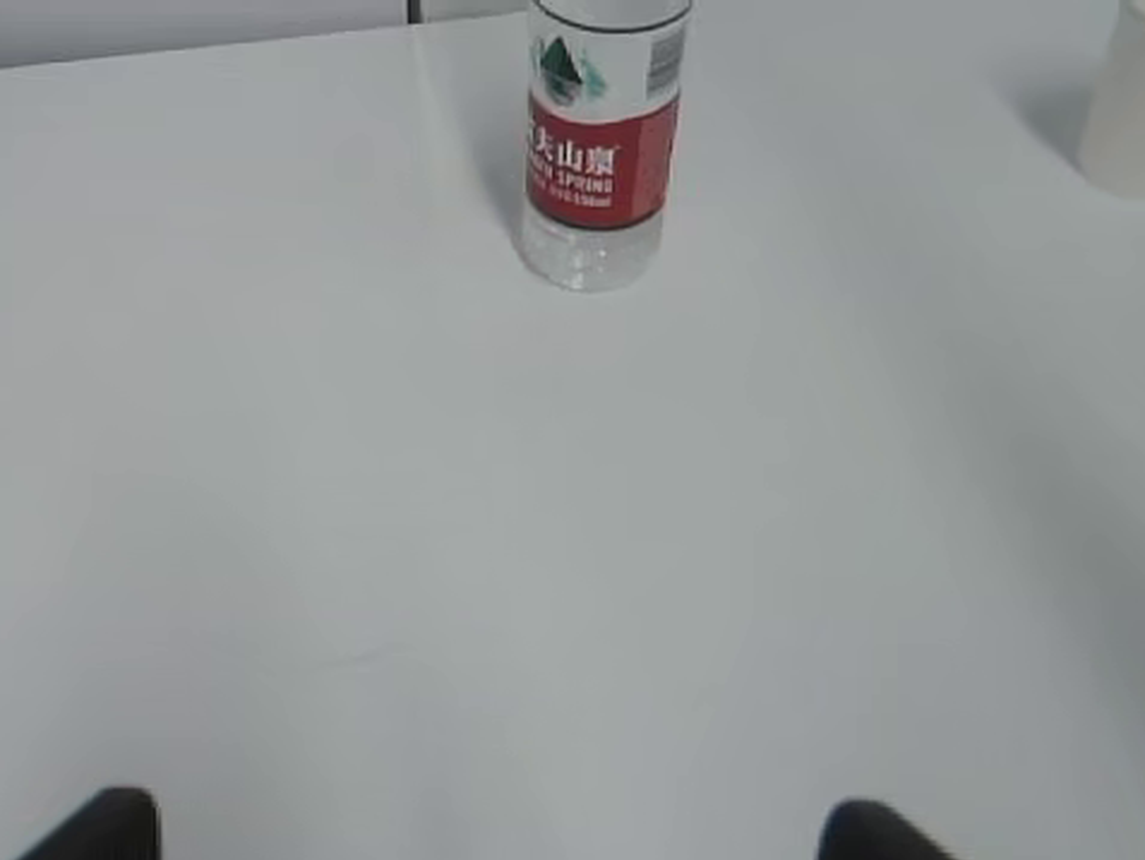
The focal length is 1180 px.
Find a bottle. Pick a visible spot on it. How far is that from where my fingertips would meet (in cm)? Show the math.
Where the fingertips would meet: at (497, 848), depth ≈ 12.0 cm
Bottle: at (606, 58), depth ≈ 44.1 cm
Ahead = object depth - fingertip depth = 44.1 - 12.0 = 32.1 cm
Right of the fingertips ≈ 4.6 cm
Down from the fingertips ≈ -20.9 cm
Straight-line distance = sqrt(ahead^2 + right^2 + down^2) = sqrt(32.1^2 + 4.6^2 + (-20.9)^2) = 38.6 cm
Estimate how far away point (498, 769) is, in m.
0.373
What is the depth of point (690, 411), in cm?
47.2
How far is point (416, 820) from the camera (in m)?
0.362
